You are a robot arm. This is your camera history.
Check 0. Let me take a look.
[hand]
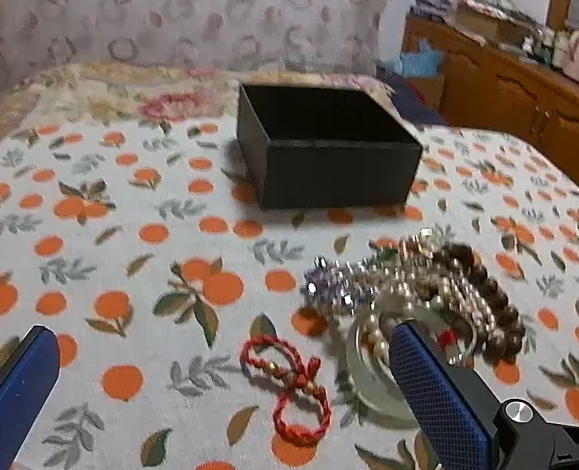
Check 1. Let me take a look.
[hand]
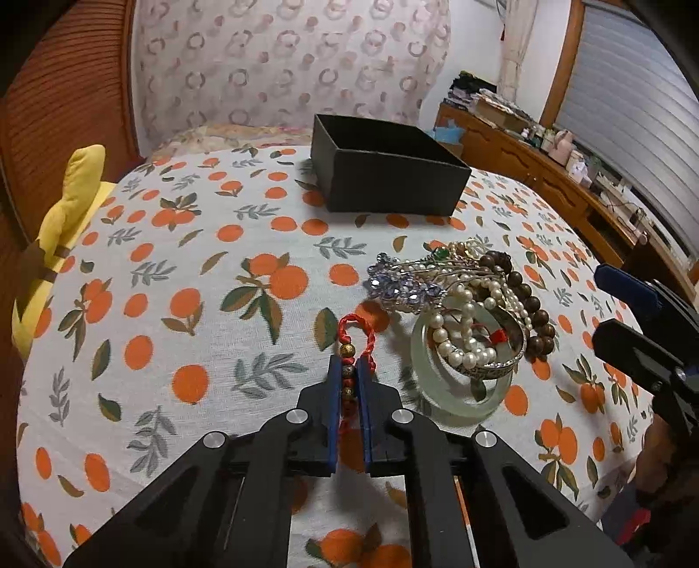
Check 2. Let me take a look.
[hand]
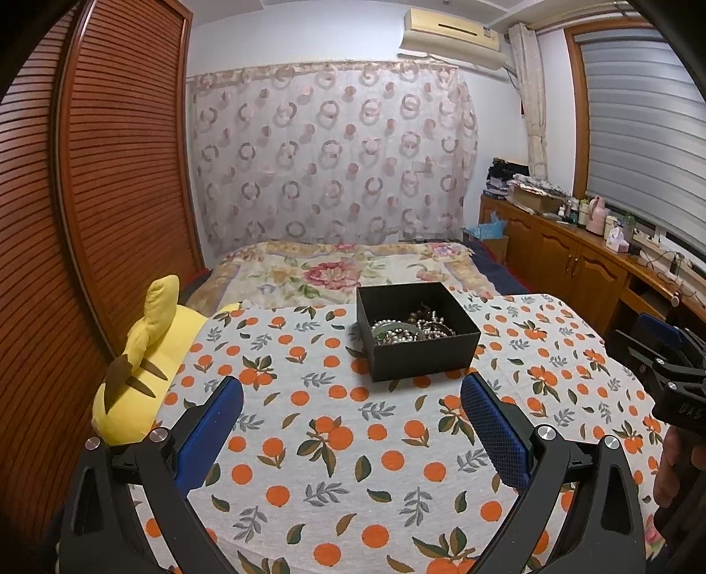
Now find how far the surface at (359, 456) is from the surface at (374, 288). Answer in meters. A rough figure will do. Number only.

0.23

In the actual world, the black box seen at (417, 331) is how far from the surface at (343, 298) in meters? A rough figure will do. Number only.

0.69

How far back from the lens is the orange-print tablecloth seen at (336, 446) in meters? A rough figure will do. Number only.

0.23

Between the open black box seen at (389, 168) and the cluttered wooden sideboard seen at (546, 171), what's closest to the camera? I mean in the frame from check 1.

open black box

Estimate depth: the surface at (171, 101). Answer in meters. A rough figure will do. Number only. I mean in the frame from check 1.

1.23

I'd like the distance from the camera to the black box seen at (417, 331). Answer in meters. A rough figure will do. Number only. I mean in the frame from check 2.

0.34

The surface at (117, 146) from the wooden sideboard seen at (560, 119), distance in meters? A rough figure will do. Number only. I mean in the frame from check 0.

1.57

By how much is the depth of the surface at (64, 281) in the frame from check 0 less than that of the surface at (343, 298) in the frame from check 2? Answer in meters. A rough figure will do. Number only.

0.79

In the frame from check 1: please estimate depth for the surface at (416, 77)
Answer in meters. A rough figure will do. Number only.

1.52

